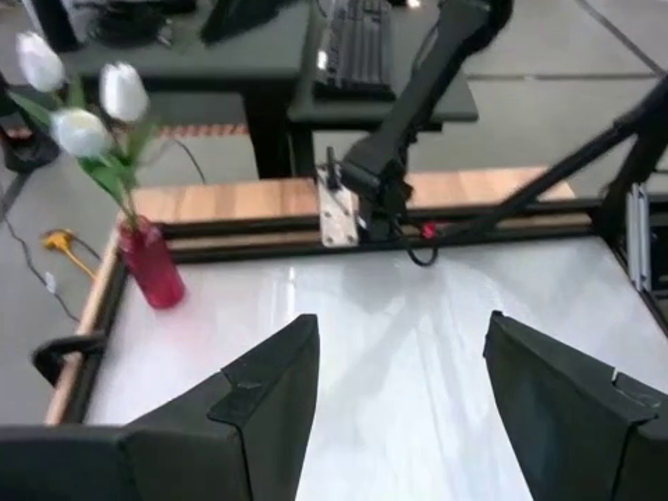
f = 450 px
<question>Sorting detections by x ascending, would the vase come after or before an object sitting exactly at the image centre?</question>
<answer>before</answer>
<question>To bring the vase to the middle of the view, should the viewport pan right or left?</question>
<answer>left</answer>
